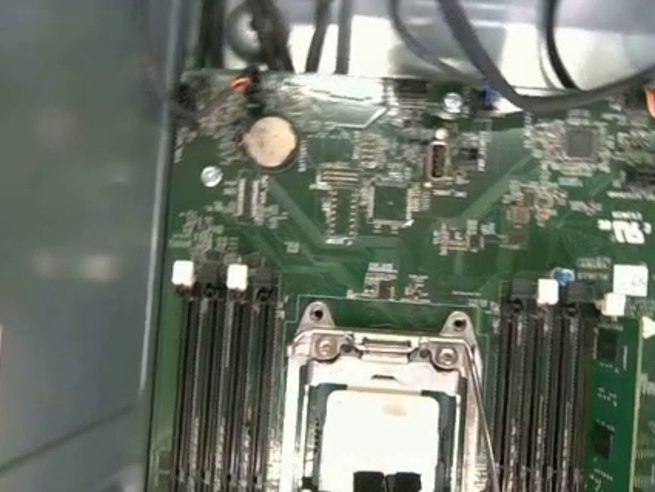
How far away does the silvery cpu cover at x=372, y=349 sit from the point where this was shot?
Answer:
23.3 cm
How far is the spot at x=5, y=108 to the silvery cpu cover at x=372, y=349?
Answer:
14.7 cm
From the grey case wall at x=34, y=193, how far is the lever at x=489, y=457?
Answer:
18.1 cm
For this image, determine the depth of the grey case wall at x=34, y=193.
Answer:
15.6 cm
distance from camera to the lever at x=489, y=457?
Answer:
23.1 cm
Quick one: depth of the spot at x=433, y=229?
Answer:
24.1 cm
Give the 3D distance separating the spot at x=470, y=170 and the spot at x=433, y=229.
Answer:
2.8 cm
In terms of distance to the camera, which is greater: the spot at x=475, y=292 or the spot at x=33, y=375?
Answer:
The spot at x=475, y=292
